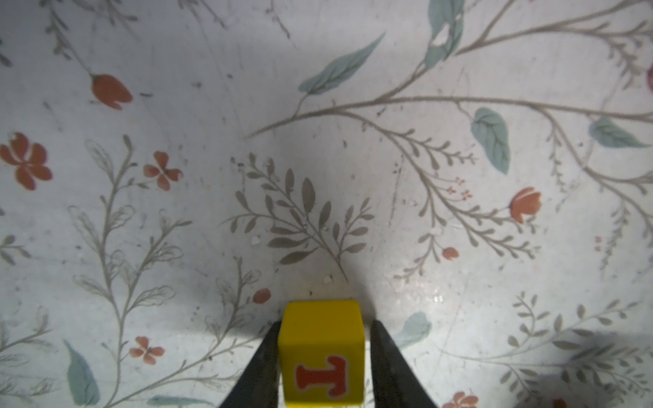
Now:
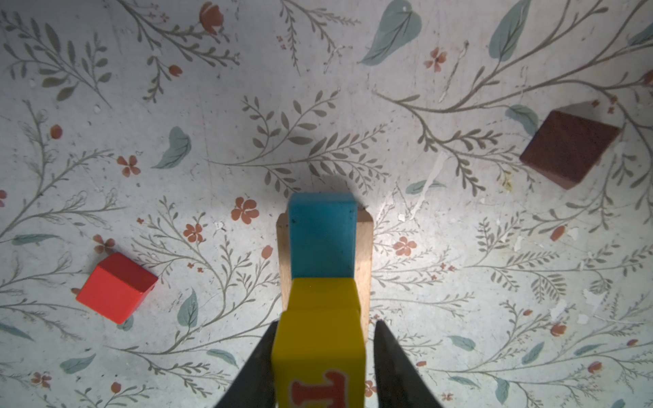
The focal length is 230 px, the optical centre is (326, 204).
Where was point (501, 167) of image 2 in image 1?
out of view
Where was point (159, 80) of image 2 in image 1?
[424, 260]
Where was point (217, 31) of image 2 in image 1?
[524, 220]
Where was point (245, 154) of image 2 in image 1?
[491, 351]
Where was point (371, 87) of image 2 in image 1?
out of view
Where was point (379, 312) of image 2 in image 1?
out of view
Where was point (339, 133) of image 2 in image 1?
[616, 344]
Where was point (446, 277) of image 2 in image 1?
out of view
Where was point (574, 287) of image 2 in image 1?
out of view
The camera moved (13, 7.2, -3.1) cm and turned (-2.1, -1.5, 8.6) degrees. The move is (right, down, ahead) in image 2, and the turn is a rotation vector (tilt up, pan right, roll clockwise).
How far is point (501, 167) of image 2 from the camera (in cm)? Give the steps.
Match in image 1: out of view, so can't triangulate
Estimated depth ≈ 13.8 cm
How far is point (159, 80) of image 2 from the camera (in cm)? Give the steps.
Match in image 1: (424, 260)
Lens distortion: small, but non-square pixels can throw off triangulation
Estimated depth ≈ 12.0 cm
